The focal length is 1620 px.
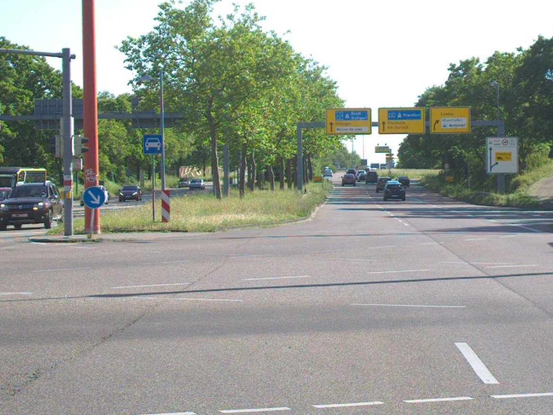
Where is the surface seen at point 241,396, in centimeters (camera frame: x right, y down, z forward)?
(-26, 138, 1186)

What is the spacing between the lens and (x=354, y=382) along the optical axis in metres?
12.7

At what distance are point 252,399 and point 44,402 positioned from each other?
4.89 feet

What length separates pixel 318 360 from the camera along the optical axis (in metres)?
14.2

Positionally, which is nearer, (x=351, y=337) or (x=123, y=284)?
(x=351, y=337)

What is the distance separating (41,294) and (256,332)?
6.15m

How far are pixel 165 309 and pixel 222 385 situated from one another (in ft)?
23.6

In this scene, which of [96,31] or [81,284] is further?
[96,31]

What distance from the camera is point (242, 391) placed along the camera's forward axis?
1216cm

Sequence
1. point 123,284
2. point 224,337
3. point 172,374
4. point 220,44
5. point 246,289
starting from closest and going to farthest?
1. point 172,374
2. point 224,337
3. point 246,289
4. point 123,284
5. point 220,44

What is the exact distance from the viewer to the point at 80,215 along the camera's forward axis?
153 ft

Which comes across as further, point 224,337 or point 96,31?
point 96,31

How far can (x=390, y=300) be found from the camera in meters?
21.1

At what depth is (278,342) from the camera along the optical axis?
616 inches

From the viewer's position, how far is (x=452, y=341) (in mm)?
15661

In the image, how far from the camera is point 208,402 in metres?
11.7

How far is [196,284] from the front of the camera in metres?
24.4

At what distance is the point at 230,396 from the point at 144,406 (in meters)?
0.76

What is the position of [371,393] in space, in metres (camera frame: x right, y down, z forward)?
(0.71, 1.38, 12.01)

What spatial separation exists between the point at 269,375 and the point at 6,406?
8.28ft

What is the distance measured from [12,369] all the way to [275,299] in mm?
7893

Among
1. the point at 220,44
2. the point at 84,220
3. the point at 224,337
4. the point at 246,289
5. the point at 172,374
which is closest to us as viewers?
the point at 172,374

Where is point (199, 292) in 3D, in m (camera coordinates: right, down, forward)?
(-1.06, 1.17, 22.37)
